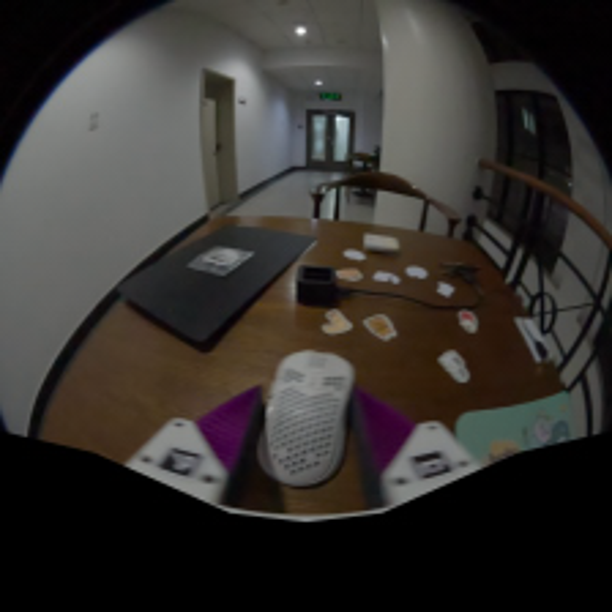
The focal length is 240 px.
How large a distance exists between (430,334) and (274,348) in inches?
7.35

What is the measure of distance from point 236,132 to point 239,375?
12.639 ft

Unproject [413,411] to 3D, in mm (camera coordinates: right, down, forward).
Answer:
(99, 97, 188)

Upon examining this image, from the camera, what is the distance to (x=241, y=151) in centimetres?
317.0

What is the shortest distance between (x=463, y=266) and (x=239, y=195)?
3828 millimetres

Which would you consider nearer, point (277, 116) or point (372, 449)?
point (372, 449)

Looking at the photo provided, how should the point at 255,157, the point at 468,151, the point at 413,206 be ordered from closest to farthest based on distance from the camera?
the point at 468,151 → the point at 413,206 → the point at 255,157

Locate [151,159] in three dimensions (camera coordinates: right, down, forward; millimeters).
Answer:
(-1376, -1292, 1466)

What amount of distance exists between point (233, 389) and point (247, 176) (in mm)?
4248

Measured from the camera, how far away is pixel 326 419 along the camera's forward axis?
0.142 meters

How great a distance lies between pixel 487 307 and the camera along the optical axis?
31.0 cm

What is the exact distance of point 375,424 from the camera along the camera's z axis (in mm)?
116

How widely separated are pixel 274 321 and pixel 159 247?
2268 millimetres

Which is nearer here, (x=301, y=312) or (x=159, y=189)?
(x=301, y=312)

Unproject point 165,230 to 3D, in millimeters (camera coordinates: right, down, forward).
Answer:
(-1405, -740, 1996)

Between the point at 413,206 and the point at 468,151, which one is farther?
the point at 413,206

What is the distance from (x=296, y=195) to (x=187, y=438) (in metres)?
4.233

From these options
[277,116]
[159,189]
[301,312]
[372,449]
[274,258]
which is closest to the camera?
[372,449]

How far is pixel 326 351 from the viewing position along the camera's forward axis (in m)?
0.247

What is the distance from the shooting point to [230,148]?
285.8 cm

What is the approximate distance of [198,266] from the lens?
0.359 m

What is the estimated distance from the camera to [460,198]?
1099 millimetres

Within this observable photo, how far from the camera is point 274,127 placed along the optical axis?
413.0 cm
